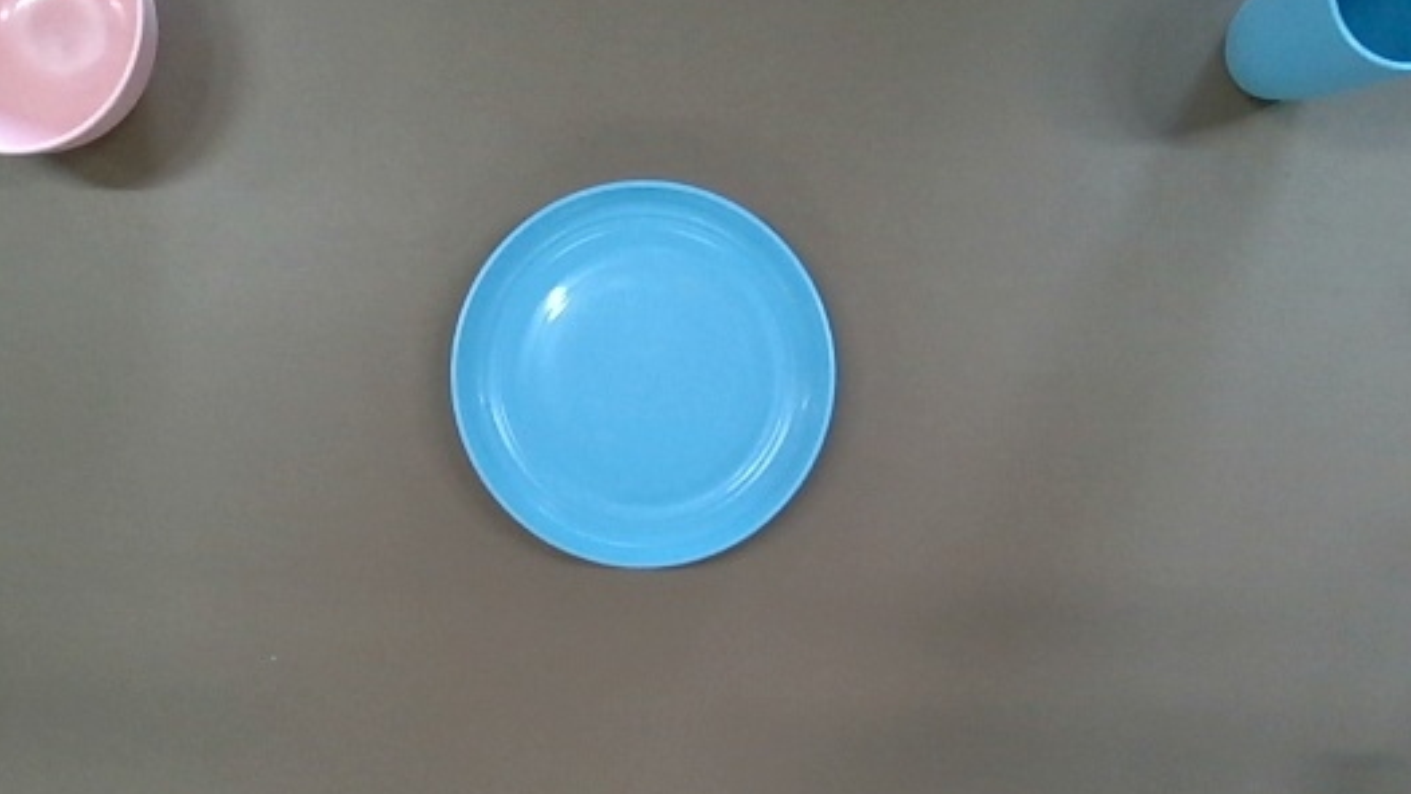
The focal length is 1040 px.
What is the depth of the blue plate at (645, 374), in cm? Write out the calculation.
Actual size ≈ 20.1 cm
Edge pixels: (642, 183), (642, 567)
Size in the image = 567 − 183 = 384 px
Depth = focal length × actual size ÷ size in the image = 1040 × 20.1 ÷ 384 = 54.4 cm
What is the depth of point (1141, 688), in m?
0.586
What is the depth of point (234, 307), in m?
0.557
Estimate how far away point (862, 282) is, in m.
0.552
